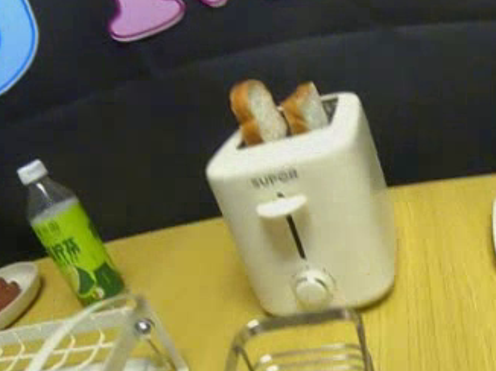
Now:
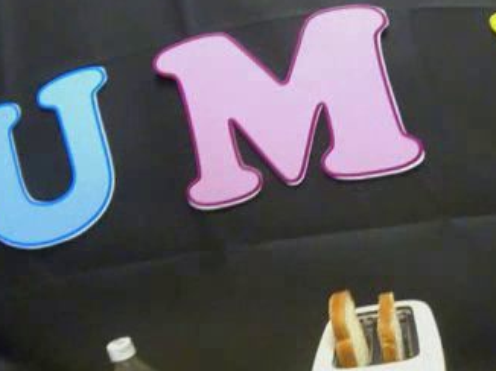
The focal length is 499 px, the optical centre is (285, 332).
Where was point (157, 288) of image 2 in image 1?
[88, 124]
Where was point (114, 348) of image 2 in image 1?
[25, 171]
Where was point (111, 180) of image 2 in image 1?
[35, 33]
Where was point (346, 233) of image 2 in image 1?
[276, 46]
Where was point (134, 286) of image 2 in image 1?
[66, 127]
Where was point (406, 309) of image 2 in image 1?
[333, 100]
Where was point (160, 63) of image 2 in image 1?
out of view
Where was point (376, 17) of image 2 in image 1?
out of view
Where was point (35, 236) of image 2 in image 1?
out of view
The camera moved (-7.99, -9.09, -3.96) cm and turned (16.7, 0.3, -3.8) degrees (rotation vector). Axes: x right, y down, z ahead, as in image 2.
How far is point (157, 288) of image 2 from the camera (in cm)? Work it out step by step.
Same point in image 1: (88, 124)
Lens distortion: too large to triangulate
Depth ~ 77.6 cm
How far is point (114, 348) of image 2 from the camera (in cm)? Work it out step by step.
Same point in image 1: (25, 171)
Lens distortion: too large to triangulate
Depth ~ 52.2 cm
